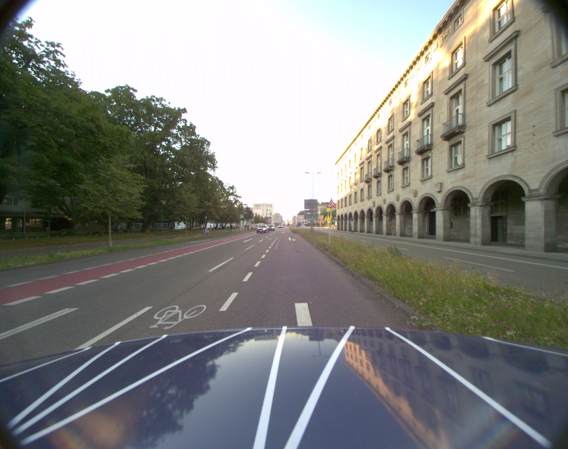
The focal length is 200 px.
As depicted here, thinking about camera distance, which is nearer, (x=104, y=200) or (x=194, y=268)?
(x=194, y=268)

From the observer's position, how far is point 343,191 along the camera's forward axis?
52.8 metres

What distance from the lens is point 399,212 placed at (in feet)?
85.1

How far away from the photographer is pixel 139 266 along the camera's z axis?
8803 mm

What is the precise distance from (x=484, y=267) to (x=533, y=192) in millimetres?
8211

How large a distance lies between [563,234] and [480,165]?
6.49 m

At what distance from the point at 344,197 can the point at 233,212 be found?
1115 inches

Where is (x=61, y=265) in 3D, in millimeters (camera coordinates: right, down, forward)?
(-10665, 1851, 9506)

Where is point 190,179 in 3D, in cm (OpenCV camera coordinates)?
(-1292, -643, 2731)

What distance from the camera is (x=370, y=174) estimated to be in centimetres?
3599

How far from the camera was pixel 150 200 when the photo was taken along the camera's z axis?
27.8m

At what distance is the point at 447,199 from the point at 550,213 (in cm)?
720

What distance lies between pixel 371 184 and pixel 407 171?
9.99 m

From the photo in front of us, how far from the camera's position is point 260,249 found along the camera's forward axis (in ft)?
45.3

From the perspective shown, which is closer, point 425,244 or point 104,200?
point 104,200

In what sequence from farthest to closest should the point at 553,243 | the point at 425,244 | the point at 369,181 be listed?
1. the point at 369,181
2. the point at 425,244
3. the point at 553,243

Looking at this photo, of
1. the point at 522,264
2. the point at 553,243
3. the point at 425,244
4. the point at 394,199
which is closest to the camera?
the point at 522,264

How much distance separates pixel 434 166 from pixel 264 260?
20478 millimetres

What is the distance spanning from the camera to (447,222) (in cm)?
1868

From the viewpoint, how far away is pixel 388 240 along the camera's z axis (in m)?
22.4

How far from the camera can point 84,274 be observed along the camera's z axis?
7.47 m

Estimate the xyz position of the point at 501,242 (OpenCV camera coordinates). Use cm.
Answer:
(1898, 136, 1748)

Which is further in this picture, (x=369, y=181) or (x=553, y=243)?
(x=369, y=181)
